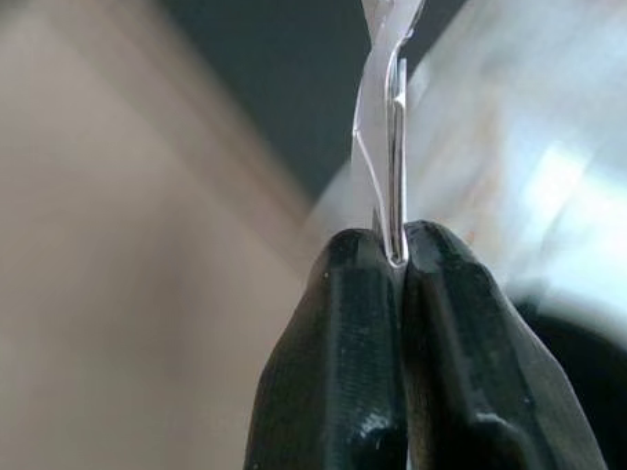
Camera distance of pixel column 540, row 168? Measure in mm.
Approx. 863 millimeters.

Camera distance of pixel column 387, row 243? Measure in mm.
Approx. 87 millimeters.

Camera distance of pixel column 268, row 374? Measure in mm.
Approx. 67 millimeters.

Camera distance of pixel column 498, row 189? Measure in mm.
Approx. 867 millimeters.

